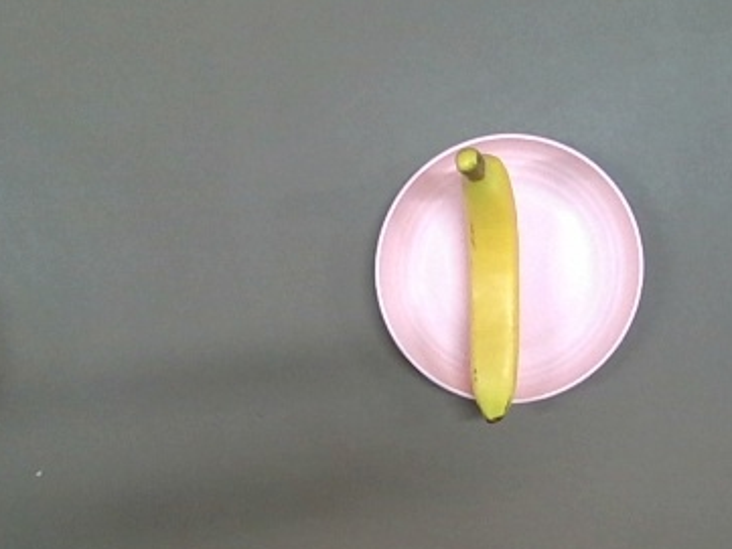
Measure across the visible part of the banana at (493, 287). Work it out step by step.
Physical size ≈ 18.5 cm
Edge pixels: (484, 155), (502, 418)
Apparent size = √((502 - 484)² + (418 - 155)²) = 264 px
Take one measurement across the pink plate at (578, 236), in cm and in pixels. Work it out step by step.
Physical size ≈ 19.4 cm
Edge pixels: (378, 253), (640, 281)
Apparent size = √((640 - 378)² + (281 - 253)²) = 263 px
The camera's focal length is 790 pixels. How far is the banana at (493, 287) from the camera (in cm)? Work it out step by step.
Depth = focal length · physical size / apparent size = 790 · 18.5 / 264 = 55.4 cm
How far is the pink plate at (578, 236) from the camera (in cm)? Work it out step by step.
Depth = focal length · physical size / apparent size = 790 · 19.4 / 263 = 58.3 cm
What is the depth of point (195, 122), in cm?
57.9
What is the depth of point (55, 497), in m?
0.638
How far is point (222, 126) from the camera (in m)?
0.579
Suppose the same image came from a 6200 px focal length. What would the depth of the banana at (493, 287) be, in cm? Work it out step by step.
Depth = focal length · physical size / apparent size = 6200 · 18.5 / 264 = 434.5 cm
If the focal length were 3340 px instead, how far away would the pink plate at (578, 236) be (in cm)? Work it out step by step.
Depth = focal length · physical size / apparent size = 3340 · 19.4 / 263 = 246.4 cm
